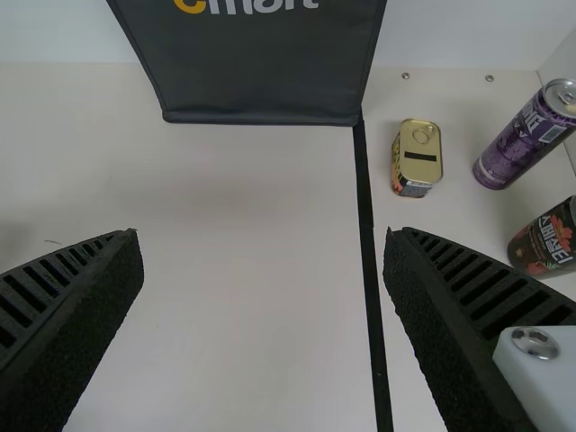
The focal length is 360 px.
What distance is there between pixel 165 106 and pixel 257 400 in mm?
410

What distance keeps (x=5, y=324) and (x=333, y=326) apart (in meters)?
0.378

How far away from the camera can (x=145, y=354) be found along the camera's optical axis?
0.398 m

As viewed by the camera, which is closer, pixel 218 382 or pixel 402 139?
pixel 218 382

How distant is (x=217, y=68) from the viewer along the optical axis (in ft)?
1.474

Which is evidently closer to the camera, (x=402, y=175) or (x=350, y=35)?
(x=350, y=35)

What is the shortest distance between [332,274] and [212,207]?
0.595 ft

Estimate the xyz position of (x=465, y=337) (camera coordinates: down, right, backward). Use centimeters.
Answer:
(2.4, 3.5, -6.9)

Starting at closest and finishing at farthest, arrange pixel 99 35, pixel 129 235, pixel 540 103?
pixel 129 235
pixel 540 103
pixel 99 35

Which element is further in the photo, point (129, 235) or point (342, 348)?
point (342, 348)

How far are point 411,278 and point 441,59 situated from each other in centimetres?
60.7

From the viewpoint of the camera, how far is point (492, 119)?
21.75 inches

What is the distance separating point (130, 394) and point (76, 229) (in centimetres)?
22.0

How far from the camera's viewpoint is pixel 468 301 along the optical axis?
81 millimetres

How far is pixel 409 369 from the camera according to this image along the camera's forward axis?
0.397 meters

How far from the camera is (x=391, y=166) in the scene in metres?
0.493

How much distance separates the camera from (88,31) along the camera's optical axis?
53.7 centimetres

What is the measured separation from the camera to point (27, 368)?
0.062m

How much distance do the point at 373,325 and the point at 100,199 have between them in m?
0.393

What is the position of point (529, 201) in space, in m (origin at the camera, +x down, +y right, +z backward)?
(-0.020, 0.339, -0.492)

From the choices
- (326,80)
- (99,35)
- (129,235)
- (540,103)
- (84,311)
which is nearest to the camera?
(84,311)

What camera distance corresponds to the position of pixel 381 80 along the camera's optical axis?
1.908 ft

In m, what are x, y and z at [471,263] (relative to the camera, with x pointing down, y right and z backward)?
(0.012, 0.046, -0.088)
